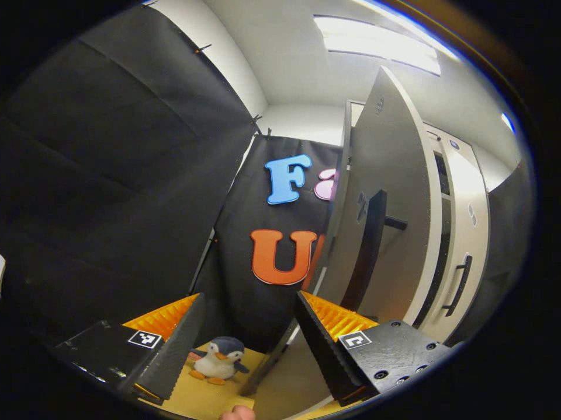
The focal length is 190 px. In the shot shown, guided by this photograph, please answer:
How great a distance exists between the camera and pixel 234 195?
1.06 meters

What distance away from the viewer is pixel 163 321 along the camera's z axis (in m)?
0.07

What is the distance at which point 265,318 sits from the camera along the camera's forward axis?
32.11 inches

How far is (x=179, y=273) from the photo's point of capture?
756 mm

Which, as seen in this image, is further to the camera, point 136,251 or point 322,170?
point 322,170

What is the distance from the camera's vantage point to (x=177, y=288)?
0.75 meters

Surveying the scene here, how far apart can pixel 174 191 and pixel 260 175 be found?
573mm

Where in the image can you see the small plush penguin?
(218, 361)

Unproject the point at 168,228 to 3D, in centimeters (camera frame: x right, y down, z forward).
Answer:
(-45.4, 8.6, 66.3)

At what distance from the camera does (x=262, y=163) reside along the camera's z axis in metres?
1.16

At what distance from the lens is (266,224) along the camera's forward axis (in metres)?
1.01

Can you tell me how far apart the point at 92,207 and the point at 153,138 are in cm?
34.9

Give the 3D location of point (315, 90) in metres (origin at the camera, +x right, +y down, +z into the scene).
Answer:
(0.524, -1.745, 1.940)

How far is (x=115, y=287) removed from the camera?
16.63 inches

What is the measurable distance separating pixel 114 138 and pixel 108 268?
0.49 metres

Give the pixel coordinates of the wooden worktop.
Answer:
(207, 396)

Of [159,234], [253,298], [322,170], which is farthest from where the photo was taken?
[322,170]

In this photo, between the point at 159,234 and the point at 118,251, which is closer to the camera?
the point at 118,251

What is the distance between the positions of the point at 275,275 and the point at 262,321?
302mm
